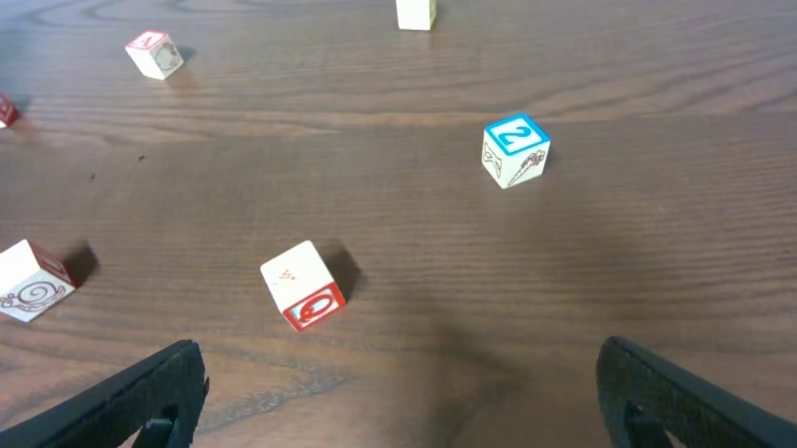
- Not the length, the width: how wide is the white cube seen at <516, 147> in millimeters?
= 42
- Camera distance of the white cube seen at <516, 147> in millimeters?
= 237
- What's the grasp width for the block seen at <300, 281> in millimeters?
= 30
